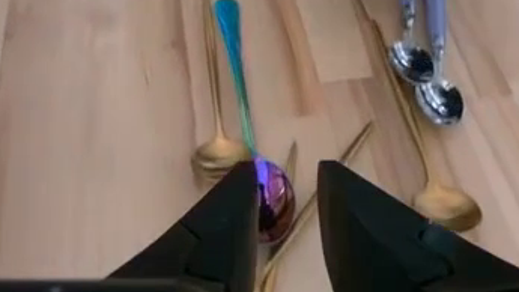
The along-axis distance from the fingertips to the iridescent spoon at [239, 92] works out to 0.231 m.
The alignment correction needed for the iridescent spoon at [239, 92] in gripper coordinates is 0.017 m to the left and 0.064 m down.
